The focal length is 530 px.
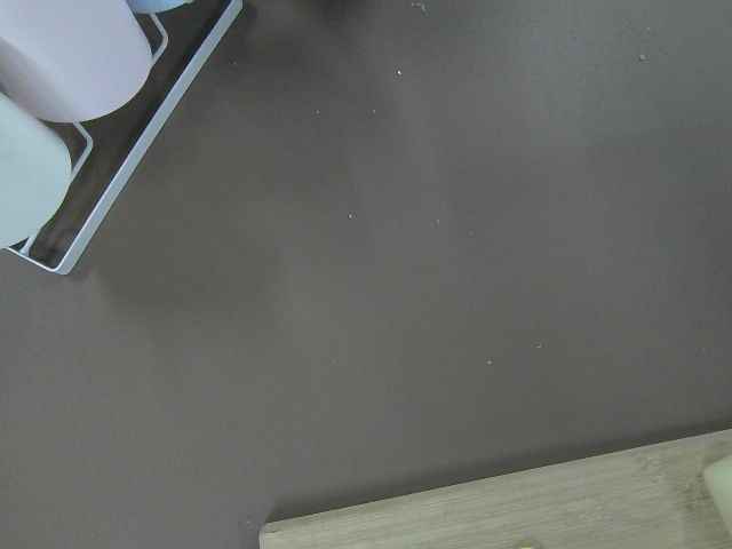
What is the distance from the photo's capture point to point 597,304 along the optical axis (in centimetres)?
36.3

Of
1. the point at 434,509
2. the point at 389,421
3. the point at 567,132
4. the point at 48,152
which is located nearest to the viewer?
the point at 48,152

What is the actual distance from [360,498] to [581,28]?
369 millimetres

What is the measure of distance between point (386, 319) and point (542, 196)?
5.55 inches

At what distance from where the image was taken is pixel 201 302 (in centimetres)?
34.8

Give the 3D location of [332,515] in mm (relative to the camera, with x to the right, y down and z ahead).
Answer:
(-21, 143, 320)

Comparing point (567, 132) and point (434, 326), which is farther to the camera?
point (567, 132)

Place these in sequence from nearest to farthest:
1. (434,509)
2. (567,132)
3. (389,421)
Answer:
(434,509), (389,421), (567,132)

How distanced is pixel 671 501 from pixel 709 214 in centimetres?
19.8

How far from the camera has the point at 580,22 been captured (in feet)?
1.301

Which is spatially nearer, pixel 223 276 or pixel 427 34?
pixel 223 276

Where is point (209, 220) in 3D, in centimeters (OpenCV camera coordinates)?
(-10.5, -3.9, 35.7)

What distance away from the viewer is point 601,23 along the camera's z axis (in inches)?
15.64

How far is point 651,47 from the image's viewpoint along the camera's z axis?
39.6cm

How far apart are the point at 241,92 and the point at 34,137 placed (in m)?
0.153

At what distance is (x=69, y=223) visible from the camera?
0.348m

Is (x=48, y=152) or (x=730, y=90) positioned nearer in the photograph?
(x=48, y=152)

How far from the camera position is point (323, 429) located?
339 mm

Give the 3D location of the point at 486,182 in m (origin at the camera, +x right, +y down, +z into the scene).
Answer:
(0.084, -0.067, 0.372)

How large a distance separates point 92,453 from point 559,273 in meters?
0.324

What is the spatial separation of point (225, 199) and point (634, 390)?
302 mm

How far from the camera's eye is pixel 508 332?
356 millimetres

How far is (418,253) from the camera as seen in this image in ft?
1.186
